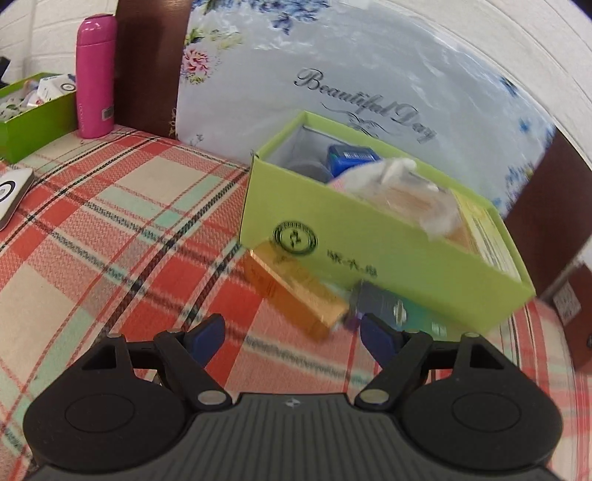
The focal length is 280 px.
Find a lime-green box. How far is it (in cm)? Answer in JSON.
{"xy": [344, 239], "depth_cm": 20.2}
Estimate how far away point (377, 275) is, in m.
0.215
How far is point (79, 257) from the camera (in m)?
0.179
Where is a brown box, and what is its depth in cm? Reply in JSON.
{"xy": [276, 274], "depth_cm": 19.3}
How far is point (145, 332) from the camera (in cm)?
16.3
